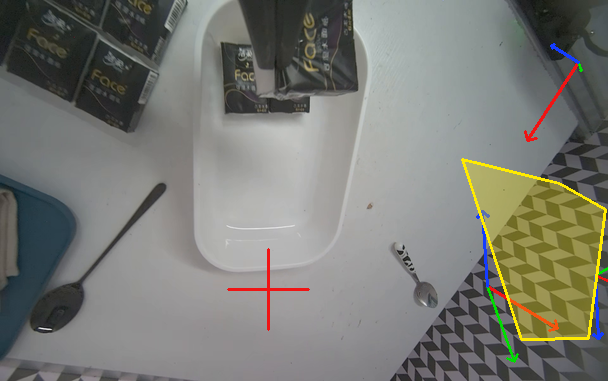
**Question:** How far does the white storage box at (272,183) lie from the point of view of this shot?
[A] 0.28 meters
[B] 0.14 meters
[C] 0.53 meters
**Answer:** A

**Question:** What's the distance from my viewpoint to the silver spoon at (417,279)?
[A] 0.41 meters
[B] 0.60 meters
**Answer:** A

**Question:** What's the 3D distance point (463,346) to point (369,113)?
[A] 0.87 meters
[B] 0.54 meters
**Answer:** B

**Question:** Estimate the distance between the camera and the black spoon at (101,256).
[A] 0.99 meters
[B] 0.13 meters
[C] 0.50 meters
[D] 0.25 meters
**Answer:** D

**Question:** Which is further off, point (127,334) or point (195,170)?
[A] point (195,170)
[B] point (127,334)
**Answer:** B

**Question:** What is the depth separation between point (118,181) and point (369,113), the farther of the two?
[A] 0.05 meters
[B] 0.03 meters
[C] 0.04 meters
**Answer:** A

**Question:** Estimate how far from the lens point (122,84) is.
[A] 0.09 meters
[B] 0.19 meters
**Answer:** B

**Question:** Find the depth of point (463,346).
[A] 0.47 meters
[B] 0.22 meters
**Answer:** A

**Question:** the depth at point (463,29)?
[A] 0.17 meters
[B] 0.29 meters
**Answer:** B

